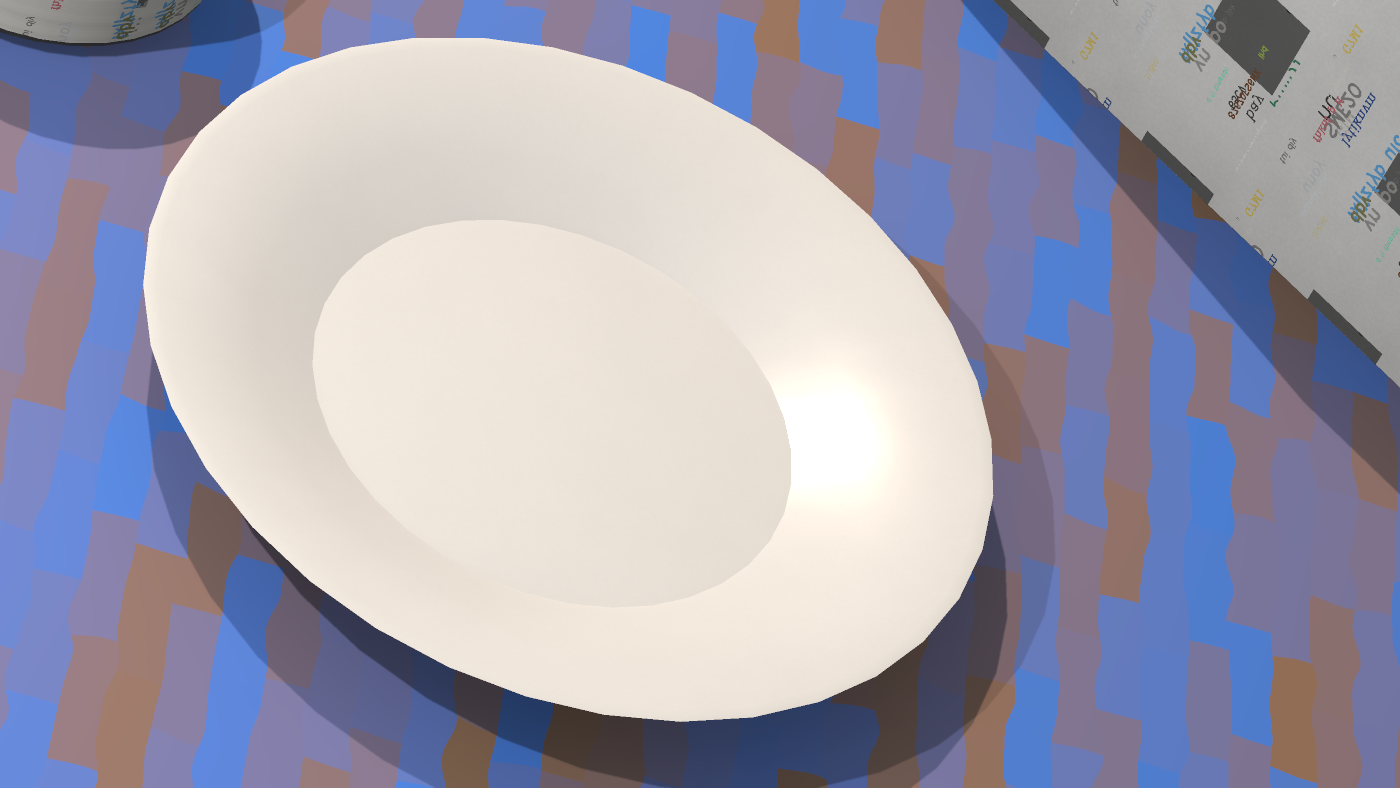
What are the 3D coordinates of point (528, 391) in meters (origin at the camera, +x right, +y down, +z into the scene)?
(-0.037, -0.001, 1.266)

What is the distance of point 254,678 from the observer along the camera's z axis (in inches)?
46.91

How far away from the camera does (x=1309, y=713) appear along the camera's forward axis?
4.229 ft

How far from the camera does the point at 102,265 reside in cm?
125.3

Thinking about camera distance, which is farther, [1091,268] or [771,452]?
[1091,268]

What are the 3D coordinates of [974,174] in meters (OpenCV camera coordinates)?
(0.064, -0.052, 1.369)

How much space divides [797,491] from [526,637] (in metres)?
0.092

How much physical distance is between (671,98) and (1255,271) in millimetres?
155

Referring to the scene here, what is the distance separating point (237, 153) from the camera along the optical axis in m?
1.265

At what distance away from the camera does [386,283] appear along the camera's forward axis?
1.273 meters

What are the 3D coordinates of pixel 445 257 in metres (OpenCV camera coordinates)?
(-0.056, -0.030, 1.285)

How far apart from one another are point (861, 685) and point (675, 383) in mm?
84

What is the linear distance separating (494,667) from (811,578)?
90 mm

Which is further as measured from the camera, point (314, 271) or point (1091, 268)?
point (1091, 268)

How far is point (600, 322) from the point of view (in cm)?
128.8

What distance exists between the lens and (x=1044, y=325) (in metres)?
1.343

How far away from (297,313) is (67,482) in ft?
0.240

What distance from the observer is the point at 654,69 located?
1355 millimetres

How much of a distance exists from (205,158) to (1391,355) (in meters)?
0.293

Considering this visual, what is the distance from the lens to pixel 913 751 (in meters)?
1.241
